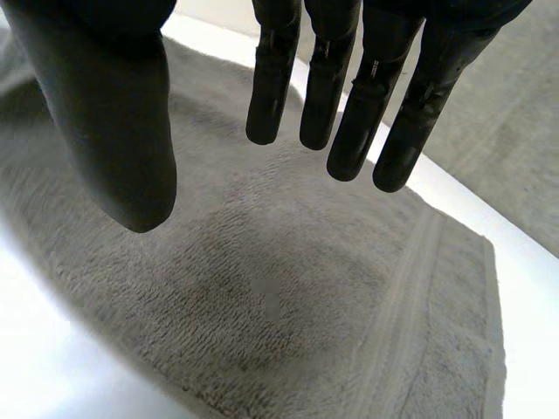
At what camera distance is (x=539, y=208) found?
1.830 ft

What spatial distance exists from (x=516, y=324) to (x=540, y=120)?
0.357 m

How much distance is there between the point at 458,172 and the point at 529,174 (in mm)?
109

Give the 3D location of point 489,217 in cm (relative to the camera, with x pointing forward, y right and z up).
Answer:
(55.6, 34.7, -1.8)

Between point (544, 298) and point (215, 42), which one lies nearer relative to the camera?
point (544, 298)

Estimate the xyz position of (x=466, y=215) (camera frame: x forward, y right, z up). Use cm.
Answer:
(52.7, 29.3, -1.3)

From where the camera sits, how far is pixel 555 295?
1.455 ft

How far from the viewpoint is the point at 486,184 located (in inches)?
23.93

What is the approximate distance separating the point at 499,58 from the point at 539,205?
0.254m

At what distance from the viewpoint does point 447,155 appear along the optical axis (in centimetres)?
65.0

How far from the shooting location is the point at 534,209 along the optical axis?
56.2cm

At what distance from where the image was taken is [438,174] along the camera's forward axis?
62.3cm

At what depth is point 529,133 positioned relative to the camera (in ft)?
1.825

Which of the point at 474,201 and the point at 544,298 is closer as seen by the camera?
the point at 544,298

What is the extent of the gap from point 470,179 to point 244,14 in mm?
610

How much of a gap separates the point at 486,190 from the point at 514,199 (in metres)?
0.045

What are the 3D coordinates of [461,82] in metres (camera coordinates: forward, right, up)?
(0.620, 0.336, 0.226)

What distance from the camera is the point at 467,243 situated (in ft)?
1.508

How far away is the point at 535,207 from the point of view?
1.839ft

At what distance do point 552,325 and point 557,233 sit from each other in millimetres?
224

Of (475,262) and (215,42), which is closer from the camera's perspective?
(475,262)
